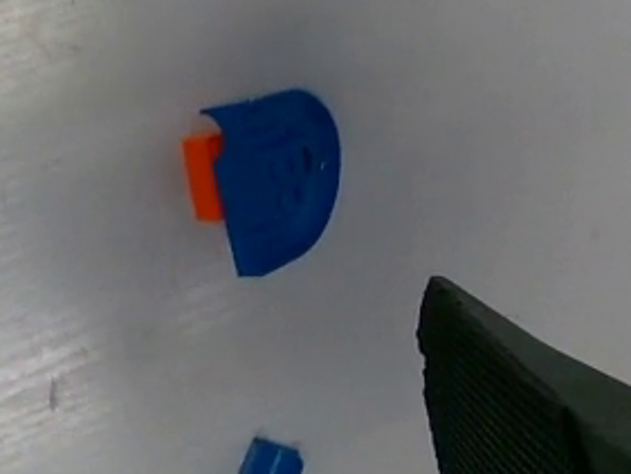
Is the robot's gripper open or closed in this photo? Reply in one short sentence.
I can't tell, because only one dark ribbed finger is in view.

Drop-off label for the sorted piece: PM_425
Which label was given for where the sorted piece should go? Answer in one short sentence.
The sorted piece should go to PM_425.

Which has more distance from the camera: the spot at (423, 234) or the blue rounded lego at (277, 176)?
the spot at (423, 234)

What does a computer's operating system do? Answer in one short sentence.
It manages the computer's hardware and lets other programs run.

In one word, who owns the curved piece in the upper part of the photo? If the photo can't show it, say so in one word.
Unknown

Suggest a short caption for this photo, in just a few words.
Blue and orange pieces near a gripper

